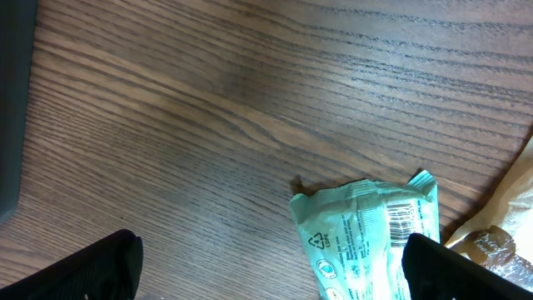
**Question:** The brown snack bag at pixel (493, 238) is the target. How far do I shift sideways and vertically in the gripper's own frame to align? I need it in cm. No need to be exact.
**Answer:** It's 12 cm right and 3 cm down.

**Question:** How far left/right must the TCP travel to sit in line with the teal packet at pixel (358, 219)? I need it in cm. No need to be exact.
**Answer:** Close to 5 cm right.

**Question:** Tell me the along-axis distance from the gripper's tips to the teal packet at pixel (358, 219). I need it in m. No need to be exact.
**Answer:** 0.04 m forward.

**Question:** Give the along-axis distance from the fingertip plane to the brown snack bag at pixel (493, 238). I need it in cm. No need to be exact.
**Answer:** The brown snack bag at pixel (493, 238): 4 cm.

